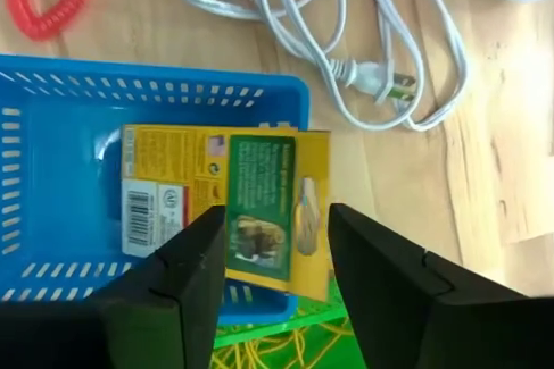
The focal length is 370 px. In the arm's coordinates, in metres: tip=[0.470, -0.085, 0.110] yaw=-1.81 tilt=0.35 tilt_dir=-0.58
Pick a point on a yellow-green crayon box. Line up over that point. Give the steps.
Yellow-green crayon box: at (259, 193)
Going straight down, the gripper lands at: (265, 205)
Error right in the picture ≈ -0.001 m
Error up in the picture ≈ 0.004 m
Picture right, in the arm's axes = (cos(yaw), sin(yaw)) = (cos(-1.81), sin(-1.81)) = (-0.237, -0.972)
Picture up, in the arm's axes = (-sin(yaw), cos(yaw)) = (0.972, -0.237)
Move = error right · picture right + error up · picture up = -0.001 · (-0.237, -0.972) + 0.004 · (0.972, -0.237) = (0.004, 0.000) m
Goal = tip + move = (0.470, -0.085) + (0.004, 0.000) = (0.474, -0.085) m
Length of the move = √(0.004² + 0.000²) = 0.004 m
Lined up before the move (within 0.02 m)? 0.004 < 0.02, so yes
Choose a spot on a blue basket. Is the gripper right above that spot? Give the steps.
Blue basket: at (26, 187)
Going straight down, the gripper lands at: (265, 205)
Error right in the picture ≈ -0.120 m
Error up in the picture ≈ 0.001 m
Picture right, in the arm's axes = (cos(yaw), sin(yaw)) = (cos(-1.81), sin(-1.81)) = (-0.237, -0.972)
Picture up, in the arm's axes = (-sin(yaw), cos(yaw)) = (0.972, -0.237)
Move = error right · picture right + error up · picture up = -0.120 · (-0.237, -0.972) + 0.001 · (0.972, -0.237) = (0.029, 0.116) m
Goal = tip + move = (0.470, -0.085) + (0.029, 0.116) = (0.499, 0.031) m
Length of the move = √(0.029² + 0.116²) = 0.120 m
Lined up (within 0.02 m)? 0.120 ≥ 0.02, so no
